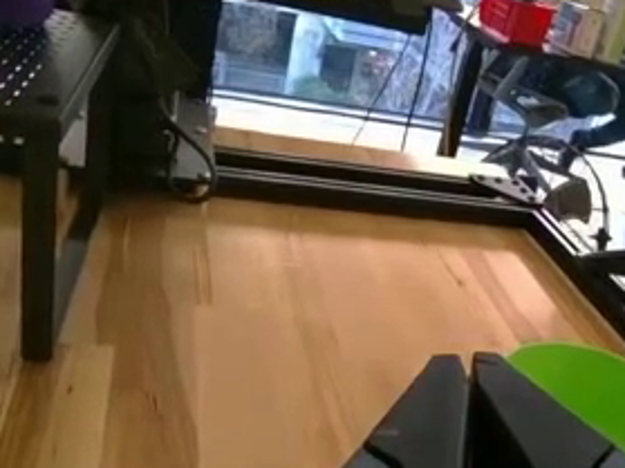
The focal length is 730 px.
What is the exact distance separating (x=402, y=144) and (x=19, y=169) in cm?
280.4

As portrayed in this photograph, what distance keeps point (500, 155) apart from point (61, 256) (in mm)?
2753

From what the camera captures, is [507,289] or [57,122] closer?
[57,122]

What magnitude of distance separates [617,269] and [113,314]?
1.327 ft

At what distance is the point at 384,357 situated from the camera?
1.500 ft

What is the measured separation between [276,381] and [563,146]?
2980mm

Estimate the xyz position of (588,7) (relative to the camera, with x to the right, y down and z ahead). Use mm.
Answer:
(892, -733, 2270)

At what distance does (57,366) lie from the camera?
0.398 m

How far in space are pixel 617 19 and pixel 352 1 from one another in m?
1.525

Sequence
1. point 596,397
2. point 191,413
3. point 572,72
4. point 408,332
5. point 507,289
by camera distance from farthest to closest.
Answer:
point 572,72
point 507,289
point 408,332
point 596,397
point 191,413

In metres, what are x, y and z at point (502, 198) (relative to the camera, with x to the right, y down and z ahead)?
(0.196, -0.037, 0.727)

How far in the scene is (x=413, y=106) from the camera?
3370 mm

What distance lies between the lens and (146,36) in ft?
1.832

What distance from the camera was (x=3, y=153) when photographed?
1.960 feet

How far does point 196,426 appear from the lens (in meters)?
0.373

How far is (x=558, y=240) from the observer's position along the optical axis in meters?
0.649

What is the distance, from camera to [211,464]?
1.151ft

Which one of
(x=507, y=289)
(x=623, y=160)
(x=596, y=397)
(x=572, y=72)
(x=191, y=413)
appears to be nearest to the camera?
(x=191, y=413)

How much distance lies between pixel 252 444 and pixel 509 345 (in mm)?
213

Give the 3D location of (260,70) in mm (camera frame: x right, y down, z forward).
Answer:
(-225, -754, 3435)

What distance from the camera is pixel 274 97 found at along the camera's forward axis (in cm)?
348.3

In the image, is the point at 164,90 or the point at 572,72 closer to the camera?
the point at 164,90

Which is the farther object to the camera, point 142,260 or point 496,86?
point 496,86
